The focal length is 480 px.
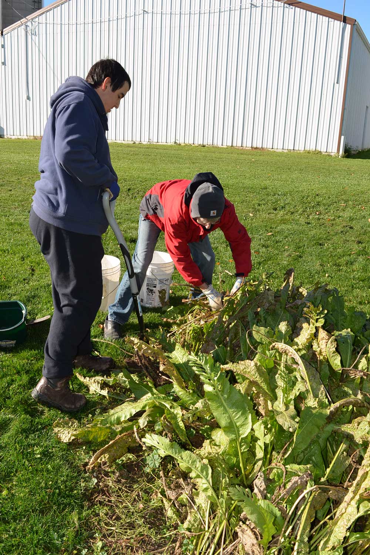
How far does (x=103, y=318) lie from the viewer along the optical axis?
4.46 metres

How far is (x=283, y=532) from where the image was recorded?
2.02 meters

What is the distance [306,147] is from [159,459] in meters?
19.3

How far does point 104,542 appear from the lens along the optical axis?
7.45 feet

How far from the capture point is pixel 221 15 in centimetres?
2028

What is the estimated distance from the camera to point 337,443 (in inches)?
93.6

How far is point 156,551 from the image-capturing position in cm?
222

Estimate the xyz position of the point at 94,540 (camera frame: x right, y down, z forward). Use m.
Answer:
(-0.43, 1.25, 2.29)

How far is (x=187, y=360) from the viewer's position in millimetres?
2973

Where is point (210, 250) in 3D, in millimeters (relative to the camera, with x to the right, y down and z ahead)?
(233, -246, 4359)

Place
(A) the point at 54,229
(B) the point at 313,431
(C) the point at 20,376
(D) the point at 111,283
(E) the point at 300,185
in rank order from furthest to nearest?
(E) the point at 300,185 → (D) the point at 111,283 → (C) the point at 20,376 → (A) the point at 54,229 → (B) the point at 313,431

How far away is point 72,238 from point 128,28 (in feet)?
73.4

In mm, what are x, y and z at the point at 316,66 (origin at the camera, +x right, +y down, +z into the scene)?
(5204, -8375, 19109)

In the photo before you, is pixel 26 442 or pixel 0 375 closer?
pixel 26 442

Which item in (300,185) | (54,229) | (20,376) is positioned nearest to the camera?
(54,229)

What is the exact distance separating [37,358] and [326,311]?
2.19m

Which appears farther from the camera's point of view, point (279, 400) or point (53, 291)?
point (53, 291)

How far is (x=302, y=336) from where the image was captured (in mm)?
2920

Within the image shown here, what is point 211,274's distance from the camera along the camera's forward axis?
4512 mm

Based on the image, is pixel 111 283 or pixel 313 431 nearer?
pixel 313 431

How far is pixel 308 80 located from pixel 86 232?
19004 mm

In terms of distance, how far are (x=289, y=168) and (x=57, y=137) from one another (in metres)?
11.5

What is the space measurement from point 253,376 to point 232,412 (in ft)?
0.84
